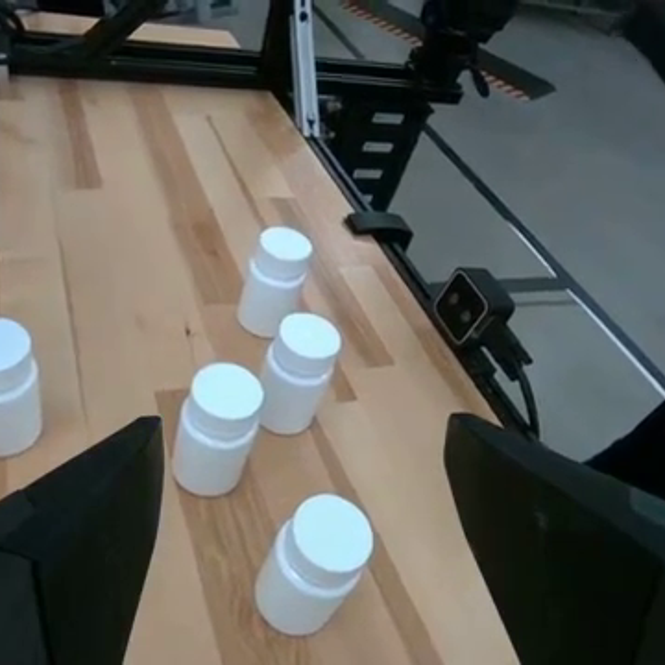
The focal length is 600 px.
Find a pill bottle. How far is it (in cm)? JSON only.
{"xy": [276, 276], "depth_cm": 39.4}
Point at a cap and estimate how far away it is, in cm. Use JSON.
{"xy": [329, 529], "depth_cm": 25.3}
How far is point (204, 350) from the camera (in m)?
0.408
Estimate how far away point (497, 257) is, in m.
2.244
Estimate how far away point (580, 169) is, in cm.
296.8
